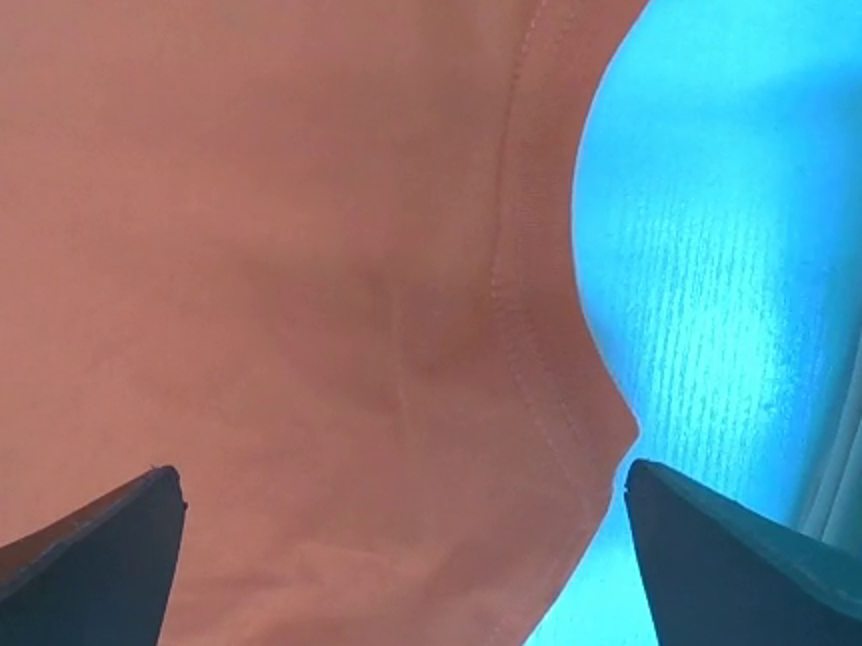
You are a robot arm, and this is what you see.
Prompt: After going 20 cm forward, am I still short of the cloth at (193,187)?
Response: No

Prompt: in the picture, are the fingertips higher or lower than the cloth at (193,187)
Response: Lower

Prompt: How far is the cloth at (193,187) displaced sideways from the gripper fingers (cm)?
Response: Left 7.1 cm

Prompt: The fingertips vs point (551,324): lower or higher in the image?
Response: Lower

